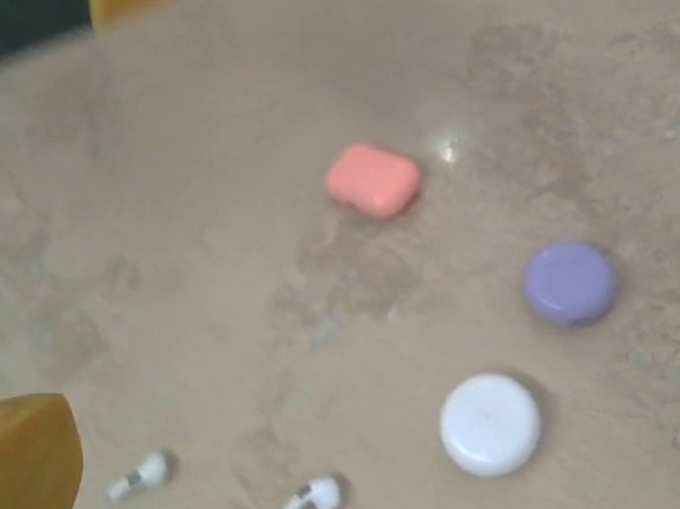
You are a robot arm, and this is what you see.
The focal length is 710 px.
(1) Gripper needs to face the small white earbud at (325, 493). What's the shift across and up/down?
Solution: 53 mm to the left; 226 mm down.
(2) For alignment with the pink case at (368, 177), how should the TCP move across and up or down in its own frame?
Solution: 42 mm to the left; 137 mm down.
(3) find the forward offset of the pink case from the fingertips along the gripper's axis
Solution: Approx. 339 mm.
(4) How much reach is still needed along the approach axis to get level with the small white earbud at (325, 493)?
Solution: Approx. 171 mm.
